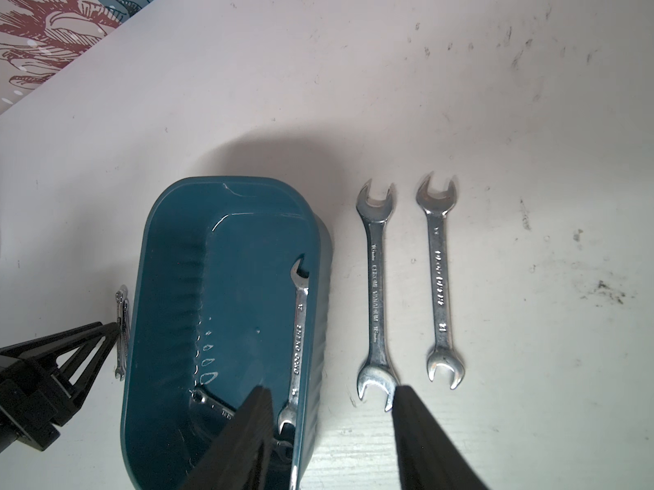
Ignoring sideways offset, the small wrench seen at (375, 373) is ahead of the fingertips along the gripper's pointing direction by 0.09 m.
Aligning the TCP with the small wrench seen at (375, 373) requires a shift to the right.
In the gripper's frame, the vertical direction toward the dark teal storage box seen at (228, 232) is down.
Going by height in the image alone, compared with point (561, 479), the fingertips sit higher.
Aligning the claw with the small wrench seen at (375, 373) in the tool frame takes 0.04 m right and 0.10 m down.
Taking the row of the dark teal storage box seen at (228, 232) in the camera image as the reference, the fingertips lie below it.
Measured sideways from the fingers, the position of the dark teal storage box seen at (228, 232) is 0.10 m left.
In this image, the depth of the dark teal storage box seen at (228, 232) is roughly 0.28 m.
